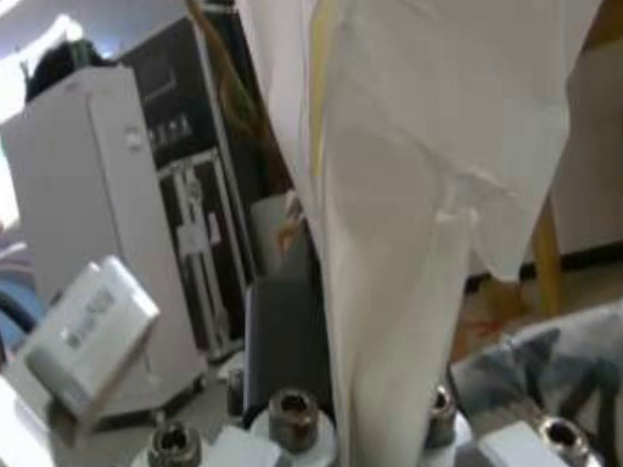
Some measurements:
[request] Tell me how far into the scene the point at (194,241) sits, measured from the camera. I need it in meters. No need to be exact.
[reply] Estimated at 2.41 meters.
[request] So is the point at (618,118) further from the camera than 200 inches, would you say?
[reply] no
